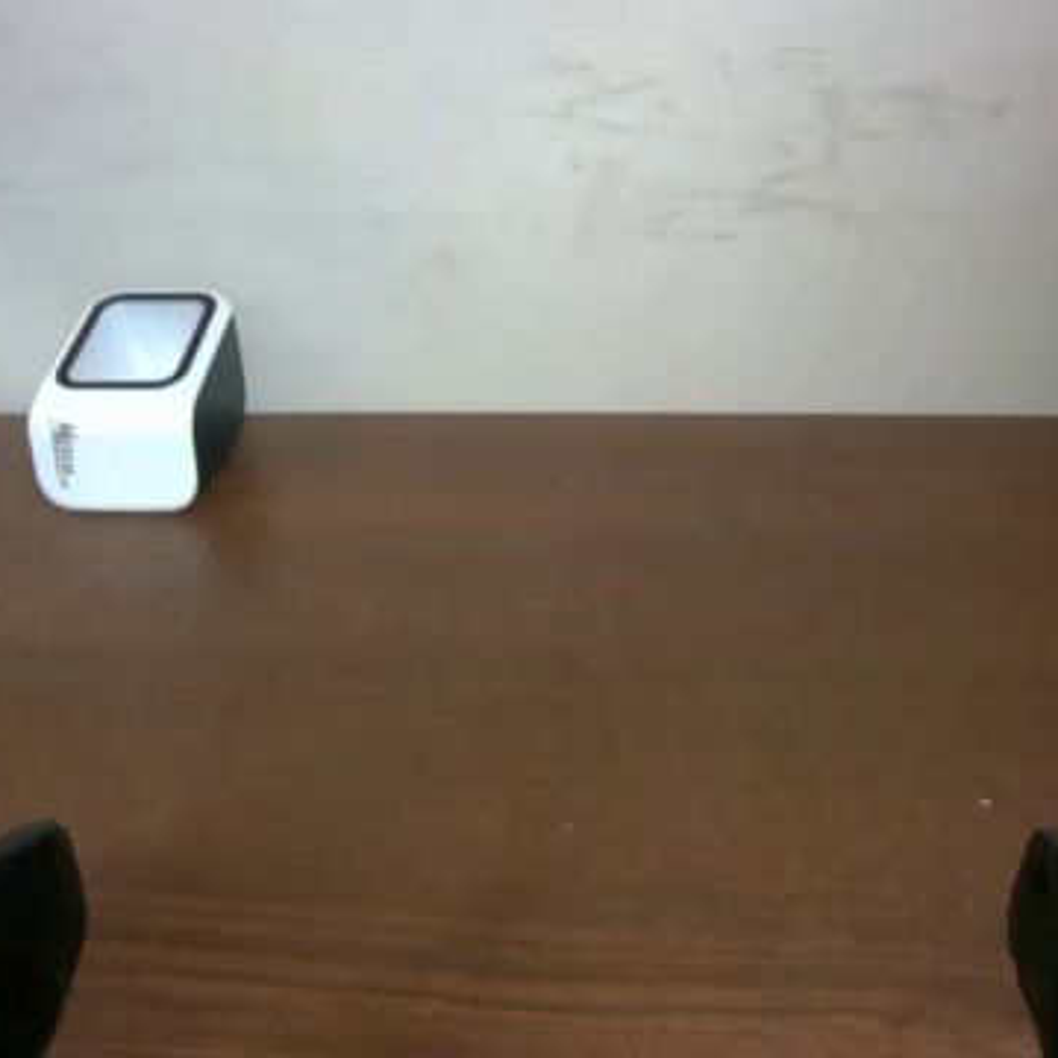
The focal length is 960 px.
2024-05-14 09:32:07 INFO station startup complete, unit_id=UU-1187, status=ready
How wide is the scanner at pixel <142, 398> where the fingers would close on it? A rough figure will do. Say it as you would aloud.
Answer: Twelve centimetres
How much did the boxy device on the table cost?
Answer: Can't tell from the photo.
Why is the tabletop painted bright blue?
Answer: The tabletop isn't blue; it's brown with a wood-grain look.
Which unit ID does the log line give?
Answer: UU-1187
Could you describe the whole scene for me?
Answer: A brown wood-grain surface meets a pale, scuffed wall, and a small white and dark boxy device with a framed window on top sits near the back left. The rest of the surface is mostly bare apart from a few tiny specks. Dark gripper fingertips show at the lower left and right edges.
